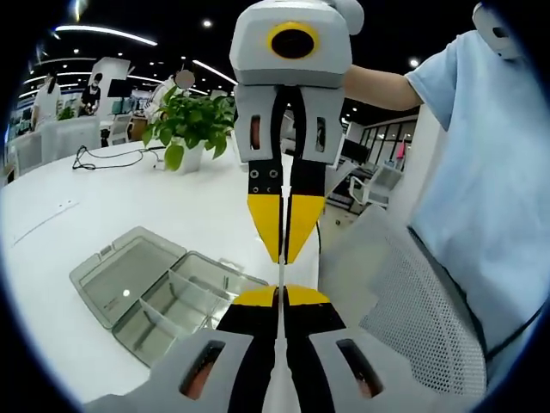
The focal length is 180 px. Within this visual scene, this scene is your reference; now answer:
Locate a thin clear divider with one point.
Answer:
[281,277]

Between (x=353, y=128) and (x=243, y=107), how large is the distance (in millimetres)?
6480

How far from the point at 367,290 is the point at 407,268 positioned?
0.250 ft

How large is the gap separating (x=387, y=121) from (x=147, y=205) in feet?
20.446

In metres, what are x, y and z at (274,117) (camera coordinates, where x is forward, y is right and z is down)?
(0.116, -0.004, -0.061)

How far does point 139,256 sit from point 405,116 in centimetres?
561.7

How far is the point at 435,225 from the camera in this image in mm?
176

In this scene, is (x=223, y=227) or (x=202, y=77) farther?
(x=202, y=77)

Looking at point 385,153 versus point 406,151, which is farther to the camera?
point 385,153

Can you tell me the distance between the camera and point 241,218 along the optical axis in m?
0.428

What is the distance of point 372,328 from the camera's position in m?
0.191

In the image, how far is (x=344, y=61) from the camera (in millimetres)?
79

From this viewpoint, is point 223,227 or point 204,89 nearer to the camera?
point 223,227

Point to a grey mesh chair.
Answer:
(412, 292)

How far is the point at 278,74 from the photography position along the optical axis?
9.7 centimetres

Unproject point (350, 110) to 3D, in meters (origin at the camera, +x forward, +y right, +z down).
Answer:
(5.112, 2.337, -3.145)

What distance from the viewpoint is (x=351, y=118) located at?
5.341 metres

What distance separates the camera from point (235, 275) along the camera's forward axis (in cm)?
21.2

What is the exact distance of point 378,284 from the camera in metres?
0.233
